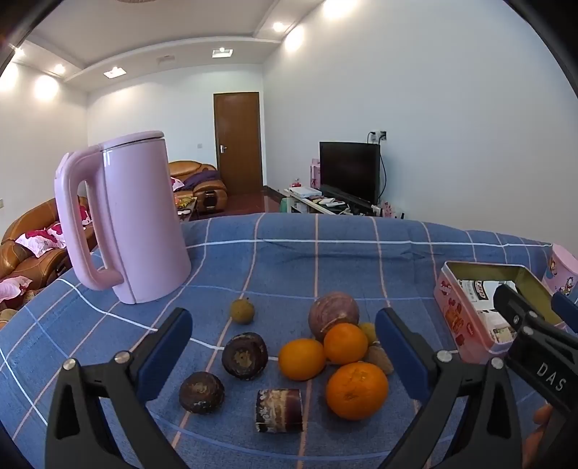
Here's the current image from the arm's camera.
Before I do anything, I need to know how wide the small green-brown fruit at pixel (242, 310) is. Use mm. Roughly is fine. Digits only. -> 26
ok so the tall pink kettle at pixel (134, 220) and the cut dark chunk at pixel (278, 410), which one is further away from the camera in this shot -> tall pink kettle
closest to cam between the small green-brown fruit at pixel (242, 310) and the round purple fruit at pixel (334, 315)? -> round purple fruit
